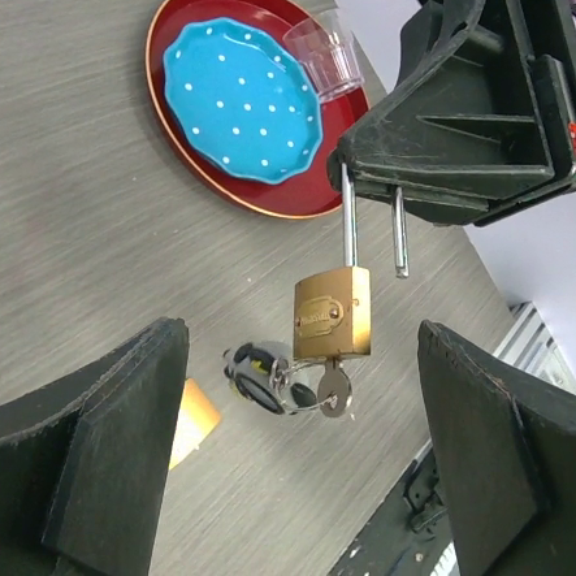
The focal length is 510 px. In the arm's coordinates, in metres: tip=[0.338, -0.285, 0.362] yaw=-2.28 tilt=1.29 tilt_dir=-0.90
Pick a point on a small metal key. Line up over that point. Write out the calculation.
Small metal key: pixel (336, 395)
Spot straight below the gripper: (291, 333)
Offset right in the image ≈ 0.014 m
Offset up in the image ≈ -0.018 m
Image right, in the arm's axes = (cos(yaw), sin(yaw)) = (cos(-2.28), sin(-2.28)) = (-0.651, -0.759)
Image up, in the arm's axes = (-sin(yaw), cos(yaw)) = (0.759, -0.651)
Move = offset right × image right + offset up × image up = 0.014 × (-0.651, -0.759) + (-0.018) × (0.759, -0.651) = (-0.023, 0.001) m
Goal = tip + move = (0.338, -0.285) + (-0.023, 0.001) = (0.315, -0.284) m
Distance to move = √((-0.023)² + 0.001²) = 0.023 m
Lined up to begin with (within 0.02 m)? 0.023 ≥ 0.02, so no
